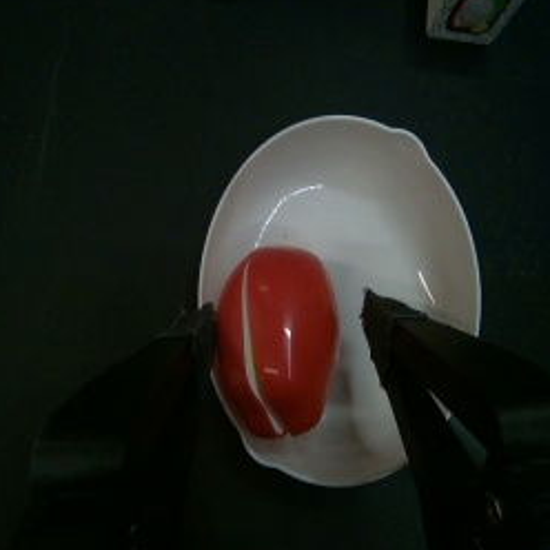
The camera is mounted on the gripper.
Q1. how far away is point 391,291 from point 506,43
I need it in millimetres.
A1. 122 millimetres.

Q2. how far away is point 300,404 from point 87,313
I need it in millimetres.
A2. 104 millimetres.

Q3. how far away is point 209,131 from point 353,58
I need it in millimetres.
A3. 80 millimetres.

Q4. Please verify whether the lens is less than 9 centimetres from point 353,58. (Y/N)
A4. N.

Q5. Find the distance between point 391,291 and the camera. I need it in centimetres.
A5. 15.9 centimetres.

